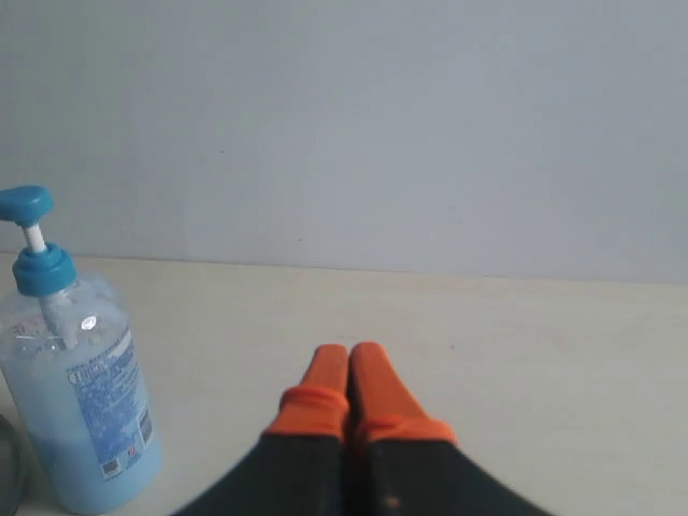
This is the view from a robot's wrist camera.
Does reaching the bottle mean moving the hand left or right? left
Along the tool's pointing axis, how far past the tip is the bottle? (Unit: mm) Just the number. 200
